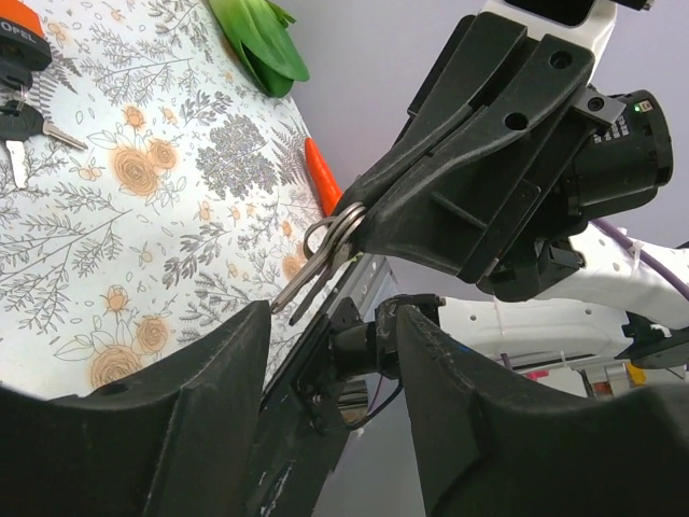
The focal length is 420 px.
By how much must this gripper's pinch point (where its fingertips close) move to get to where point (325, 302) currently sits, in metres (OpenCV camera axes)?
(-0.013, 0.035, 0.421)

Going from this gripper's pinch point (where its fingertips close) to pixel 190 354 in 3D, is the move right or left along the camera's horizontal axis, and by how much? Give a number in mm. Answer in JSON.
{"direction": "left", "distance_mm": 32}

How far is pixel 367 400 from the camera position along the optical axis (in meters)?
0.57

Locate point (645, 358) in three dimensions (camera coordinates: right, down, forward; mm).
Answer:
(313, 97, 422)

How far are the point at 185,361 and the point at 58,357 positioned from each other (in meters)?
0.23

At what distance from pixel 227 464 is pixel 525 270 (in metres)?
0.26

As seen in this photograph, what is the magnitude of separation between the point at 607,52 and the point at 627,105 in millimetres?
413

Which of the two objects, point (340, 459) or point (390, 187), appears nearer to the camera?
point (390, 187)

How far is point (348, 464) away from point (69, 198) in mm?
411

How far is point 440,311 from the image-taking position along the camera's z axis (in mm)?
466

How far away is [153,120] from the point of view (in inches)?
15.65

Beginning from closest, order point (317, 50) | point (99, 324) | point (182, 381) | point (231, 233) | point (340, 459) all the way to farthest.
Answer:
point (182, 381) < point (99, 324) < point (231, 233) < point (340, 459) < point (317, 50)

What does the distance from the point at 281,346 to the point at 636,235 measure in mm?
553

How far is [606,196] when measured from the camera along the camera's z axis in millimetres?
239

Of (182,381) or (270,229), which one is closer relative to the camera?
(182,381)

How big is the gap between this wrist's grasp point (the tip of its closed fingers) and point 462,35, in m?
0.13

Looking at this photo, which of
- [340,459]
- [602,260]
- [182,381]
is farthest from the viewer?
[340,459]

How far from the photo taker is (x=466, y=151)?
0.14 meters

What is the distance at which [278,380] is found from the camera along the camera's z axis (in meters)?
0.44

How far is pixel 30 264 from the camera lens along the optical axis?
0.27 meters

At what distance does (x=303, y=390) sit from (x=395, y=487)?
24.9 cm

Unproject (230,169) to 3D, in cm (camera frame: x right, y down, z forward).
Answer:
(-11.9, -10.5, 47.8)

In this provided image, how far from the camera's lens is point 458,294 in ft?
2.55

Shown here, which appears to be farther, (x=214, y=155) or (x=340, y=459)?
(x=340, y=459)

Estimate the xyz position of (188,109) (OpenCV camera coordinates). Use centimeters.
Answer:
(-15.6, -16.2, 44.6)

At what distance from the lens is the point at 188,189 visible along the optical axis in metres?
0.41

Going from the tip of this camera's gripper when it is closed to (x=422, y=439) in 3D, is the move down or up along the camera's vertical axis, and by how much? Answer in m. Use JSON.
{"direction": "down", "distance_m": 0.024}
